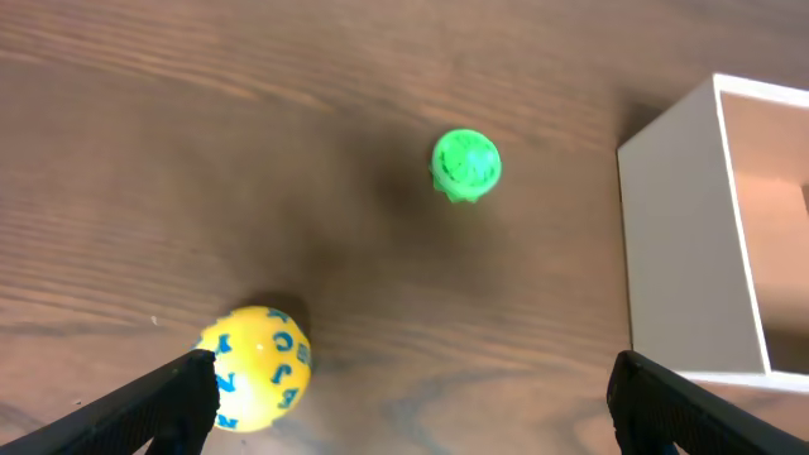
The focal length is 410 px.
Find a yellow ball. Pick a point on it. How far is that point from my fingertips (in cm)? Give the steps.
Where the fingertips would meet: at (402, 373), depth ≈ 9.5 cm
Yellow ball: at (257, 367), depth ≈ 20.3 cm
Forward = object depth - fingertip depth = 20.3 - 9.5 = 10.8 cm
Right of the fingertips ≈ -7.3 cm
Down from the fingertips ≈ 3.5 cm
Distance = √(forward² + right² + down²) = √(10.8² + (-7.3)² + 3.5²) = 13.5 cm
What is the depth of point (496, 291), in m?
0.30
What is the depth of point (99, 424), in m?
0.06
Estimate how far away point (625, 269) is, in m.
0.32
